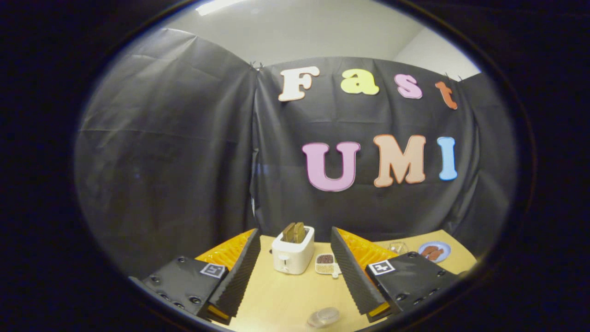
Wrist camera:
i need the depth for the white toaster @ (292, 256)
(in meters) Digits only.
0.413

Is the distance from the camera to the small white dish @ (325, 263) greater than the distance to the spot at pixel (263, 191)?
no

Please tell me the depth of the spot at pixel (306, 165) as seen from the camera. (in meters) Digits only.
0.821

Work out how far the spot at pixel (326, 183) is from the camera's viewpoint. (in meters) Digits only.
0.796

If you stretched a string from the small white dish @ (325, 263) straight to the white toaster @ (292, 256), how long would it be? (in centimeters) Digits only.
16.7

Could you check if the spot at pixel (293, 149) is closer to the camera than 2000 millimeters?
yes

